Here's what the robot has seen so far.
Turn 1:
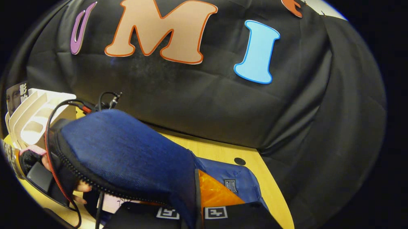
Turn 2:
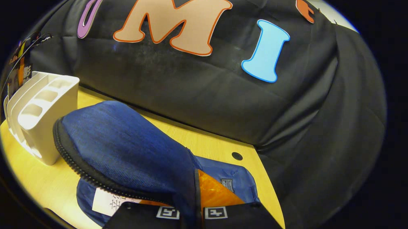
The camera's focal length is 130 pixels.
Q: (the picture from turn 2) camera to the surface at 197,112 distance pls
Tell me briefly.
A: About 529 millimeters from the camera.
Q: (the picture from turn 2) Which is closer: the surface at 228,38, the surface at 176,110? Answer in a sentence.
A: The closer one is the surface at 228,38.
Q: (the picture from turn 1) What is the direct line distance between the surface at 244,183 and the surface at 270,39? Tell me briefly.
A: 584 millimeters or so.
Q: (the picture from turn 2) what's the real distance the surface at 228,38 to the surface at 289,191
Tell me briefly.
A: About 977 millimeters.
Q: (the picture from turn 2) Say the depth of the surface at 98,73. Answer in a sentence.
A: It's roughly 414 millimeters from the lens.
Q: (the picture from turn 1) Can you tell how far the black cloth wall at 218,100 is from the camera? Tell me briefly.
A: Roughly 491 millimeters from the viewpoint.
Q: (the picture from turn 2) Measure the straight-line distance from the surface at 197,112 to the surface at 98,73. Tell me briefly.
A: Around 498 millimeters, point to point.
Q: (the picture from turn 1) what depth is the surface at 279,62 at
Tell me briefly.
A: Close to 442 millimeters.
